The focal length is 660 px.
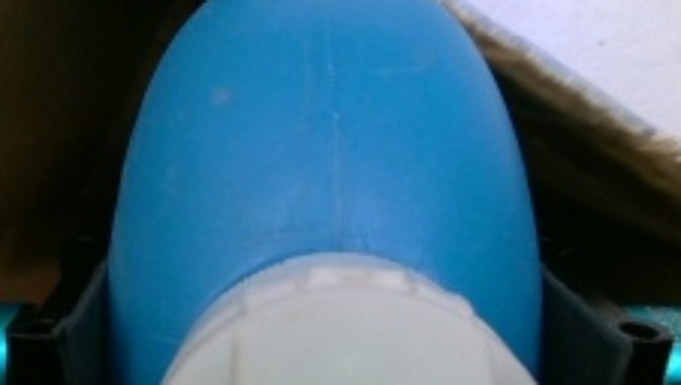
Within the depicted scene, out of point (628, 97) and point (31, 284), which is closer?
point (31, 284)

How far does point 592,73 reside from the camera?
0.265 metres

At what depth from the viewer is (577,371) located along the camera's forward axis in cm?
8.7

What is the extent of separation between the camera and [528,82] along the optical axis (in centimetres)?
9.7

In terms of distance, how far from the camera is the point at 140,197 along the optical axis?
84 millimetres

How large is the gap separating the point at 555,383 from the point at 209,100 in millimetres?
60

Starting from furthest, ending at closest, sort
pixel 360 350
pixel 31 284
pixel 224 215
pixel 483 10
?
pixel 483 10
pixel 31 284
pixel 224 215
pixel 360 350

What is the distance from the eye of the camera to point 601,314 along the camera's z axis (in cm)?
8.6

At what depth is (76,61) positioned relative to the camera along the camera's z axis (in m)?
0.178

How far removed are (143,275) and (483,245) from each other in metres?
0.042

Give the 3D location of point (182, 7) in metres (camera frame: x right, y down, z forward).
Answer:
(-0.062, -0.072, 0.255)

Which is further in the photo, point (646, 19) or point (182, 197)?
point (646, 19)

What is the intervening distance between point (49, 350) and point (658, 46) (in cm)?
25.5

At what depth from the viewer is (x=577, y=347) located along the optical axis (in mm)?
88

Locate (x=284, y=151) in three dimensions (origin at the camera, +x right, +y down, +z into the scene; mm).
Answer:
(-7, -5, 79)

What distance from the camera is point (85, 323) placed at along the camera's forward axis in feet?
0.259

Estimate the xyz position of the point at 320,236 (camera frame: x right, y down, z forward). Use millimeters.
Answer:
(-2, 5, 75)

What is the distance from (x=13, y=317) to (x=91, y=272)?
0.013m

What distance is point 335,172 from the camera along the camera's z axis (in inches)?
3.08

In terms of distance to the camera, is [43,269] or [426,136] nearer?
[426,136]

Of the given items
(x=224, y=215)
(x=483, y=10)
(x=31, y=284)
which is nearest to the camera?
(x=224, y=215)
